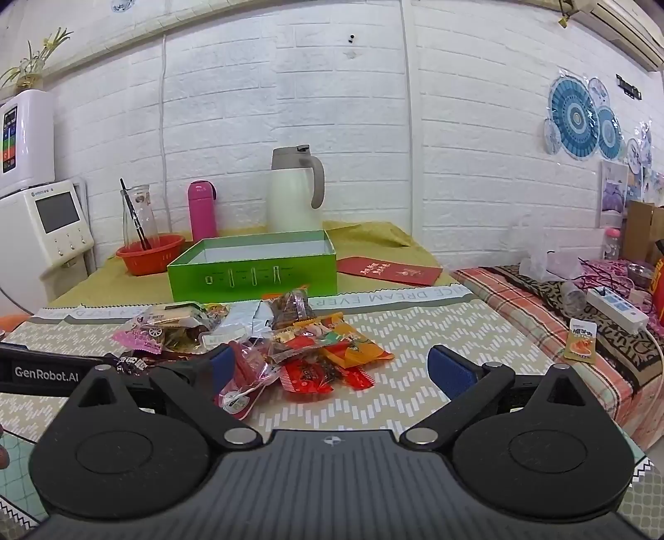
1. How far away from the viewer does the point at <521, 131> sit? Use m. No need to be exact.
It's 0.76 m away.
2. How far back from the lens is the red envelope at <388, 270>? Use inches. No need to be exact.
The camera is 23 in from the red envelope at <388, 270>.
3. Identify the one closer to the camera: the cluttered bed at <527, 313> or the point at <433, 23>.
the cluttered bed at <527, 313>
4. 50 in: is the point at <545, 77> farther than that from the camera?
Nope.
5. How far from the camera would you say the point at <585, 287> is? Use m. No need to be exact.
Roughly 0.61 m from the viewpoint.
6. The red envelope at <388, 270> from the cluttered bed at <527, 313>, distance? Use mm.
Roughly 306 mm in a straight line.
